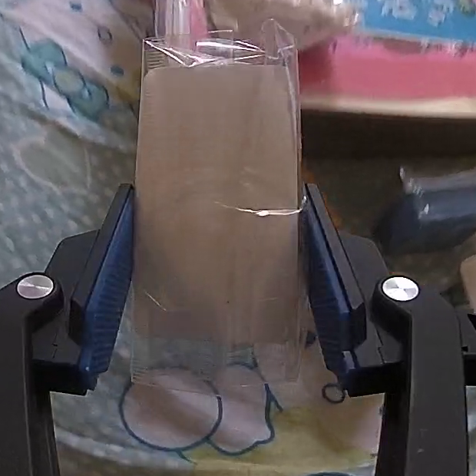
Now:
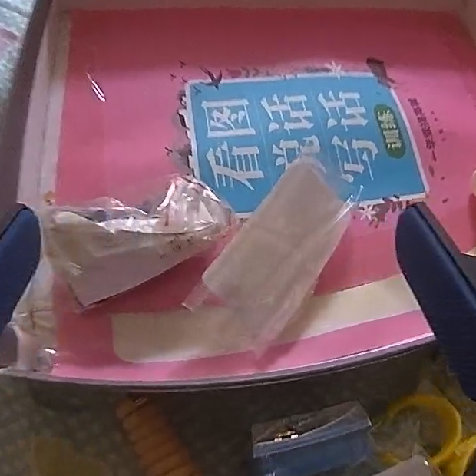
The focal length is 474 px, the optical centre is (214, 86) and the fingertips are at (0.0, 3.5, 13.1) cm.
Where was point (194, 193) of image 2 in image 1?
out of view
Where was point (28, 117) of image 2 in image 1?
out of view
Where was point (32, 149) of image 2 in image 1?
out of view
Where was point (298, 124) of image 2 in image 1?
out of view
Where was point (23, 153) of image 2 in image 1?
out of view
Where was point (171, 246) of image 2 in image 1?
[313, 21]
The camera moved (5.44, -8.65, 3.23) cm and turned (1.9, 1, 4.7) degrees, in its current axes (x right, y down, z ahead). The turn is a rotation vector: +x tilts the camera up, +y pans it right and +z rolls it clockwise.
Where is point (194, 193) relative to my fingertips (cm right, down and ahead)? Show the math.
In image 1: out of view, so can't triangulate
Depth by eye ≈ 19.3 cm
Right of the camera = (x − centre x) × depth ÷ focal length = (194 − 214) × 19.3 ÷ 474 = -0.8 cm
Down from the camera = (y − centre y) × depth ÷ focal length = (193 − 86) × 19.3 ÷ 474 = 4.4 cm
From the fingertips = (right, down, depth) − fingertips = (-0.8, 4.4, 19.3) − (0.0, 3.5, 13.1) = (-0.8, 0.9, 6.2) cm
Between the fingers? no
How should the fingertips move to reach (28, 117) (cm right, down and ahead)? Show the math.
In image 1: out of view, so can't triangulate
Depth by eye ≈ 21.5 cm
Right of the camera ≈ -8.9 cm
Down from the camera ≈ 1.5 cm
From the fingertips = (right, down, depth) − fingertips = (-8.9, 1.5, 21.5) − (0.0, 3.5, 13.1) = (-8.9, -2.0, 8.4) cm
Between the fingers? no
